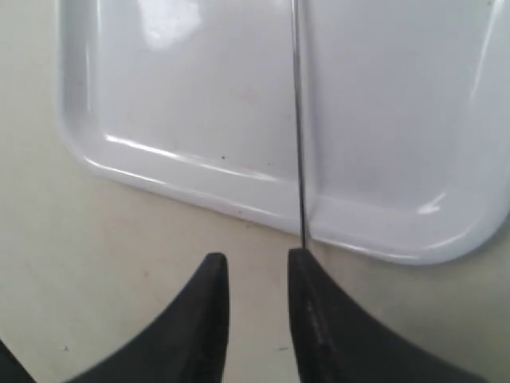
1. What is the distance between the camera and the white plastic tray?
About 13.7 cm.
